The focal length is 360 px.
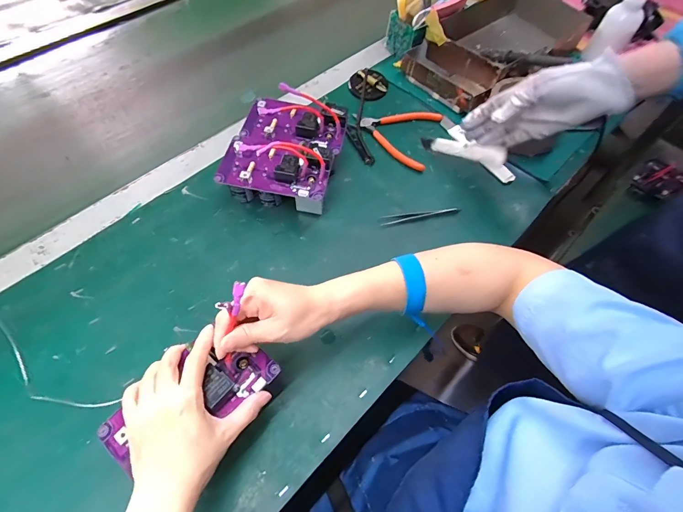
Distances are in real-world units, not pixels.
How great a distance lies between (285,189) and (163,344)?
0.738ft

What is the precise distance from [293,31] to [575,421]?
847 mm

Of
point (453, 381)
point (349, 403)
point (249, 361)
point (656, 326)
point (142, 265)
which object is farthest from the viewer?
point (453, 381)

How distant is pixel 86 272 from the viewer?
433 mm

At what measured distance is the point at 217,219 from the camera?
48.3 cm

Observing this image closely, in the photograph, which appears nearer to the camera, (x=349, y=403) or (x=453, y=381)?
(x=349, y=403)

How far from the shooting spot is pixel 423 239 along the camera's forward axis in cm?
49.7

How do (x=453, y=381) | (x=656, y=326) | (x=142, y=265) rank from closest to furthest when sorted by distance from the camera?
(x=656, y=326)
(x=142, y=265)
(x=453, y=381)

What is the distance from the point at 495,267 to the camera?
33.7cm

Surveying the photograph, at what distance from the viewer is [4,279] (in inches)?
16.80

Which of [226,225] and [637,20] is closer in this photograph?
[226,225]

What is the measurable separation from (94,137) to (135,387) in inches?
17.23

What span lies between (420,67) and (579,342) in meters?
0.506

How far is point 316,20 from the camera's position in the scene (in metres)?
0.787

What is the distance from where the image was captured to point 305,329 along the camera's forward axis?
300 mm

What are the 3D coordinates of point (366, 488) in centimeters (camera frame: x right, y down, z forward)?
(3.0, 28.1, 43.3)

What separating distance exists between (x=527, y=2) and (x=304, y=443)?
0.847 m

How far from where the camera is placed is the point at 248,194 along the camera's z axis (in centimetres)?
48.4

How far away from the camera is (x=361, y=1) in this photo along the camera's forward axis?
78.6 centimetres

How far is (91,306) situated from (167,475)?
0.800 ft

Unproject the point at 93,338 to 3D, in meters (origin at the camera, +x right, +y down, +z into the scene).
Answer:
(-0.276, 0.092, 0.399)

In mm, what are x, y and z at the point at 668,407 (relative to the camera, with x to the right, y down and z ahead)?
(186, 86, 204)

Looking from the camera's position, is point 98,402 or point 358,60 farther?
point 358,60
